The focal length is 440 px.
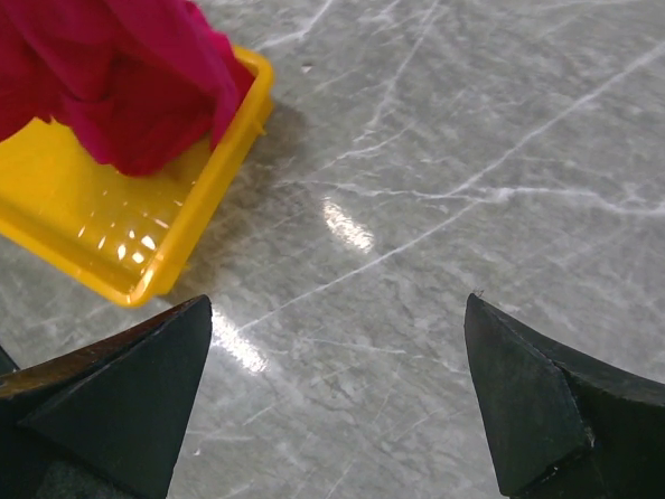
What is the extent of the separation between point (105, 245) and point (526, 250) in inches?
16.02

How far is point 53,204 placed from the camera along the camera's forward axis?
1.546 feet

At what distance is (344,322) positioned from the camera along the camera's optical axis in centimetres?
39.9

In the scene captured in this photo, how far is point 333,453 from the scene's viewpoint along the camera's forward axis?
14.93 inches

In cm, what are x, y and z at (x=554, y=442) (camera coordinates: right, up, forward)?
(4.2, -3.7, 8.1)

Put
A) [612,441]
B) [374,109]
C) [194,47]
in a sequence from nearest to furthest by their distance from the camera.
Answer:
[612,441] < [194,47] < [374,109]

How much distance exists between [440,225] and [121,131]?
0.955ft

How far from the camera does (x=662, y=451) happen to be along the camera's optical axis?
0.170 feet

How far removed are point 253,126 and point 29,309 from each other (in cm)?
29.3

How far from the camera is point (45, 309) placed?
451 mm

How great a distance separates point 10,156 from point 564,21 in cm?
59.3

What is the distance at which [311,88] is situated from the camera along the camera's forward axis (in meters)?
0.447

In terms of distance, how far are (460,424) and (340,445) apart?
0.104 m

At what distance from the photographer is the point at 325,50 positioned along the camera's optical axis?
453 millimetres

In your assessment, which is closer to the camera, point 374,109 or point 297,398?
point 297,398

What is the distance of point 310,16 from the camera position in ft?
1.520

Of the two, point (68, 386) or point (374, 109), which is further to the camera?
point (374, 109)

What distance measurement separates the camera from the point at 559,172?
391mm

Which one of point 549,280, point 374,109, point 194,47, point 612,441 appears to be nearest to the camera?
point 612,441

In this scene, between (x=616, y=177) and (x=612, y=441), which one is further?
(x=616, y=177)

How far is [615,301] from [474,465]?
18.4 cm

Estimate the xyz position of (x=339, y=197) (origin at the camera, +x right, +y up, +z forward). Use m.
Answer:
(0.007, 0.049, 0.421)

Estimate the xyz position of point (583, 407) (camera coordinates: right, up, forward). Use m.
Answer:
(0.041, -0.026, 0.070)
